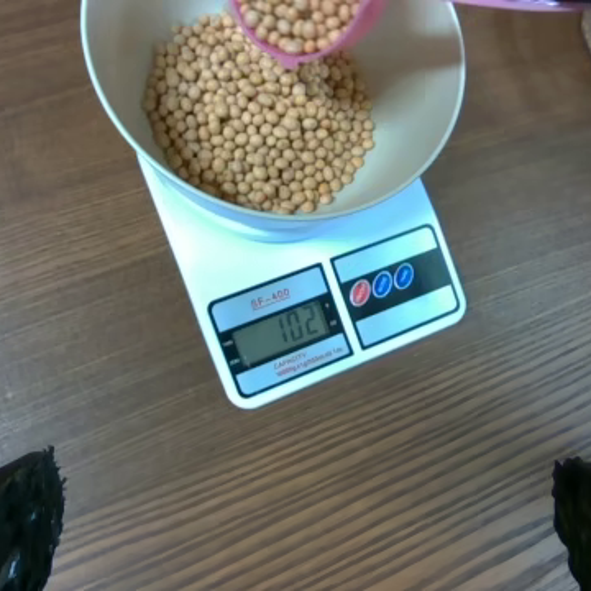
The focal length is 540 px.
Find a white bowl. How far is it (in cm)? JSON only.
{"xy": [409, 56], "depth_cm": 27.6}
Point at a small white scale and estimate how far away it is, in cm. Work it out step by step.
Pixel: (311, 304)
Edge pixels: (187, 288), (427, 199)
Apparent size = √((427 − 187)² + (288 − 199)²) = 256 px
True size ≈ 14.9 cm
Distance = focal length × true size ÷ apparent size = 540 × 14.9 ÷ 256 = 31.4 cm
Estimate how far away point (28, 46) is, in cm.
30.8
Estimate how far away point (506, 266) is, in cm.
34.9
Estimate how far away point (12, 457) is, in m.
0.271
